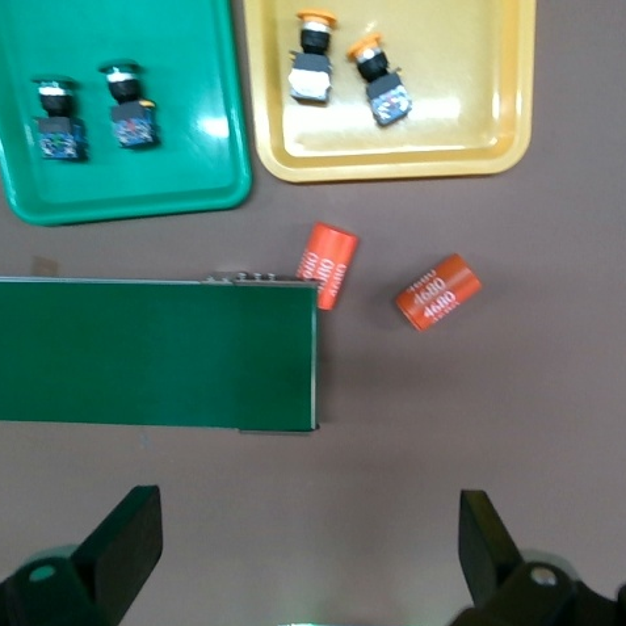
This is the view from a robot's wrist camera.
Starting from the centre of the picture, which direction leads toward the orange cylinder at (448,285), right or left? right
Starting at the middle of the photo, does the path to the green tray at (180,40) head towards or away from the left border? towards
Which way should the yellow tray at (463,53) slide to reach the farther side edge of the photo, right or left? left
